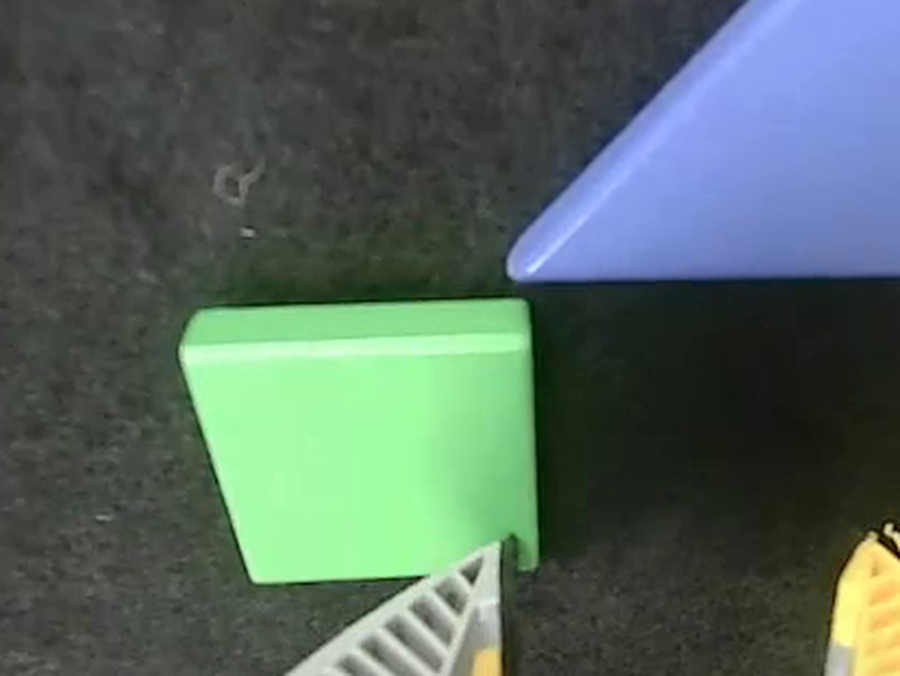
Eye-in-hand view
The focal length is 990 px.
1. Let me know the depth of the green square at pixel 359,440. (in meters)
0.108
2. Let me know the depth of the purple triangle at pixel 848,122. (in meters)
0.088
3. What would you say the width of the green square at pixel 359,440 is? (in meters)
0.036
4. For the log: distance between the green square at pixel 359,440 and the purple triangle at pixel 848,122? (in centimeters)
5.9
